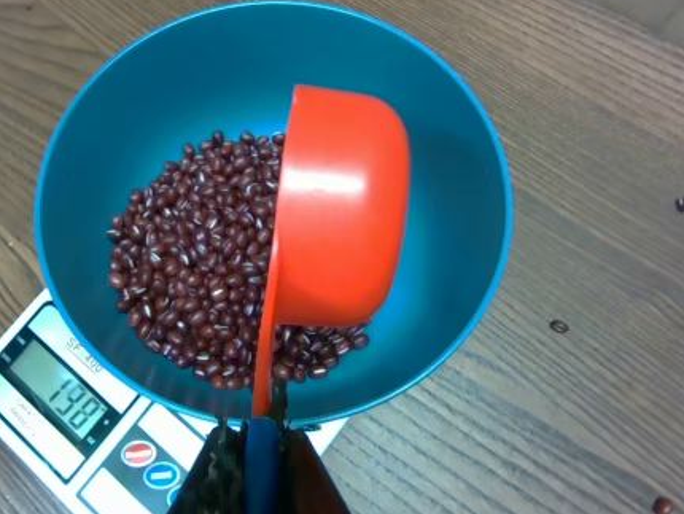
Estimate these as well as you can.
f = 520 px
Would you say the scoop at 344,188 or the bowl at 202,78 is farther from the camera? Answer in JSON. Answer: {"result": "bowl"}
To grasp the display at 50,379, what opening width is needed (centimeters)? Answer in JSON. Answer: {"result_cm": 1.9}
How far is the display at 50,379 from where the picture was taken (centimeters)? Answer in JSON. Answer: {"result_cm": 24.7}
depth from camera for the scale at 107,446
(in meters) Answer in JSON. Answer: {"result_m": 0.235}
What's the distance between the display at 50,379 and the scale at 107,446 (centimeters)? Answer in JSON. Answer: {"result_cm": 4.4}
